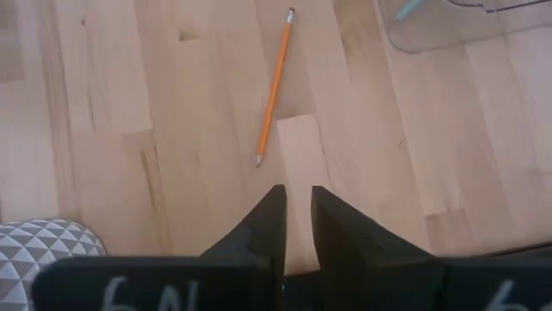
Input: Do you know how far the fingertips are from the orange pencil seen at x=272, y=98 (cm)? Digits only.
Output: 22.4
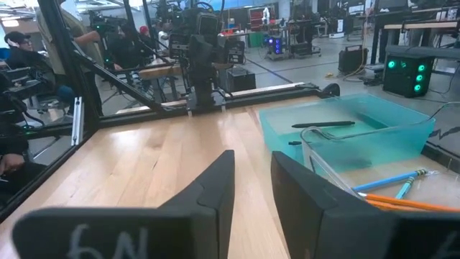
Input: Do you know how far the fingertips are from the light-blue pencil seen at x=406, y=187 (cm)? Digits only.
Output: 32.7
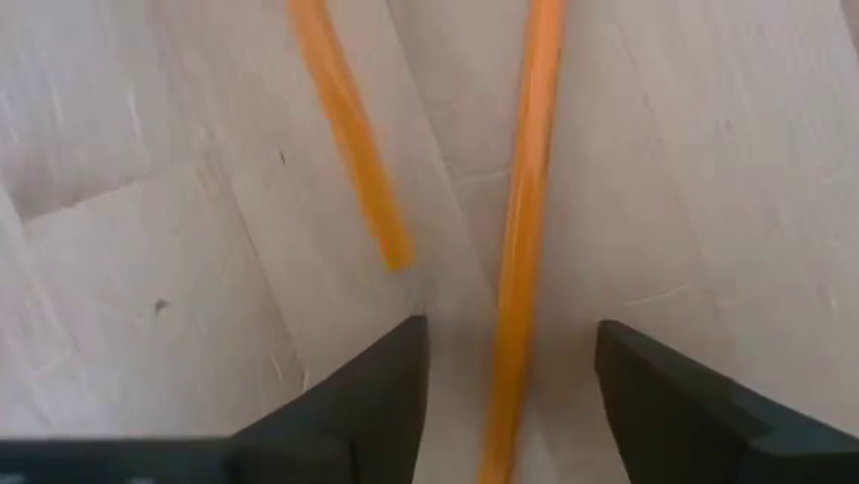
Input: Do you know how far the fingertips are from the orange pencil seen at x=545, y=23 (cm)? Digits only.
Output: 7.1
